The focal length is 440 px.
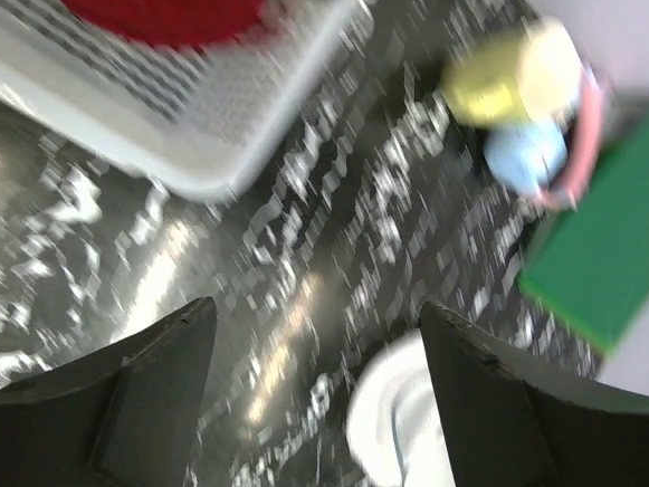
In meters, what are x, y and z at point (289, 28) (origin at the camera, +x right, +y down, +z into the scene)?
(-0.025, -0.154, 0.314)

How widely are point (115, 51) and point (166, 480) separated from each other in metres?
0.323

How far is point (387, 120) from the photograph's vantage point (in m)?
0.457

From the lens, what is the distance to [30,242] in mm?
330

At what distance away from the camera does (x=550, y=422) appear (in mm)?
63

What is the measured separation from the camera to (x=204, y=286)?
40.1cm

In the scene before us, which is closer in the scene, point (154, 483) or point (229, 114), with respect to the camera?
point (154, 483)

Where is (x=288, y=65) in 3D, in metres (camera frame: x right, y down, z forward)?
(-0.025, -0.123, 0.301)

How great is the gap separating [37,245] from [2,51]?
0.138 metres

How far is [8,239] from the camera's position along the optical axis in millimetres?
323

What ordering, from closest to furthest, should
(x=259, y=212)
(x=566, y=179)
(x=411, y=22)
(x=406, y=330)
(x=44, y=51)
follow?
(x=44, y=51)
(x=259, y=212)
(x=411, y=22)
(x=406, y=330)
(x=566, y=179)

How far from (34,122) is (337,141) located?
0.255 meters

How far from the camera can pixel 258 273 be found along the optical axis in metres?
0.424

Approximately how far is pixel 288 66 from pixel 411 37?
21.0 centimetres

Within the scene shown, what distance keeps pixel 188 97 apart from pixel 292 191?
0.412 ft

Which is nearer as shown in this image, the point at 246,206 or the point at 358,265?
the point at 246,206

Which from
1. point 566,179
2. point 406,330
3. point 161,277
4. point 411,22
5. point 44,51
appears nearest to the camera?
point 44,51

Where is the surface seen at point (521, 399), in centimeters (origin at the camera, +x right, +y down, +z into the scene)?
(3.3, 2.6, 7.2)

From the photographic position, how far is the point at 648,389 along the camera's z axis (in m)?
0.766

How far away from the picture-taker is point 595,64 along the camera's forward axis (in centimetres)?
56.5

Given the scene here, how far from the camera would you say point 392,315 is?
51.4cm

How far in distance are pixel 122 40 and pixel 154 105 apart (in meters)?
0.050

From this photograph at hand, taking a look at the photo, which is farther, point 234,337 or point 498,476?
point 234,337
